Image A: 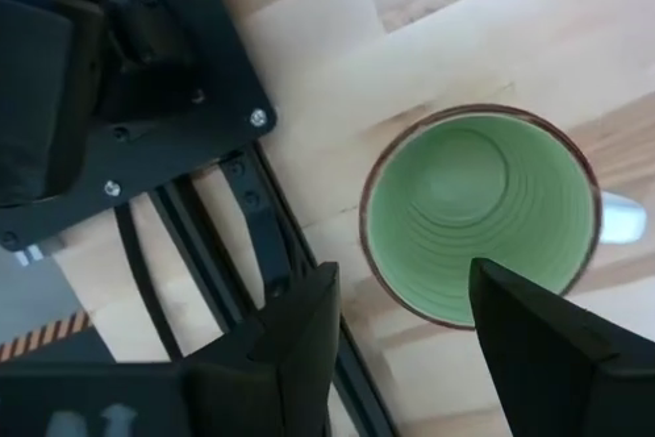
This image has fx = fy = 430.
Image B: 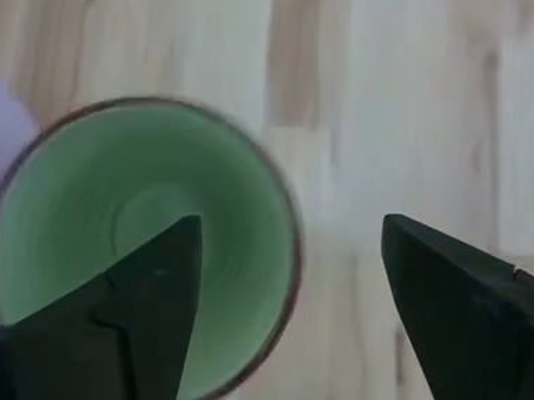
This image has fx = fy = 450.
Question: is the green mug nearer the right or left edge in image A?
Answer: right

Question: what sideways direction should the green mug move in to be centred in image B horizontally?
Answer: right

